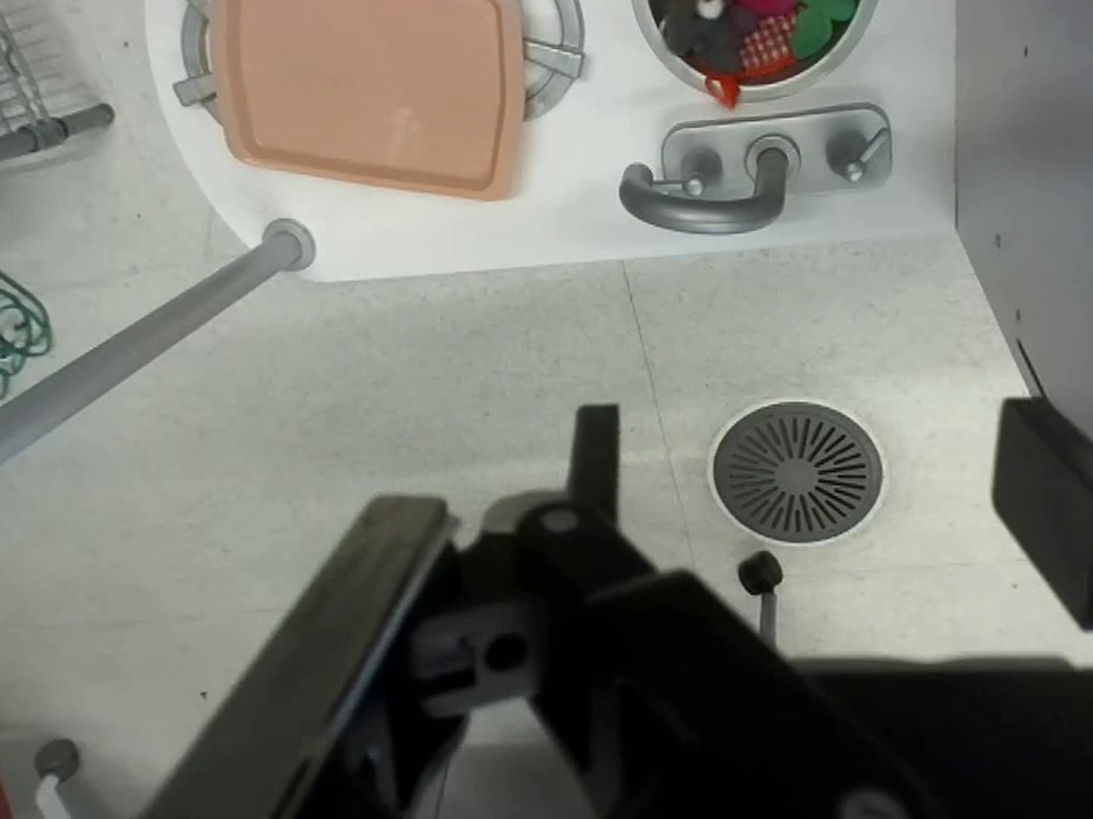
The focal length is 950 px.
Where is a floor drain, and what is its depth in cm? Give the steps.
Location: (796, 455)
Endpoints: (711, 473), (882, 473)
Size in the image = 882 - 711 = 171 px
True size ≈ 23.7 cm
Distance = focal length × true size / size in the image = 950 × 23.7 / 171 = 131.7 cm
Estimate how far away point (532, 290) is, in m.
1.283
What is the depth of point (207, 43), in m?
0.688
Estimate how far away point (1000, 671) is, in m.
0.096
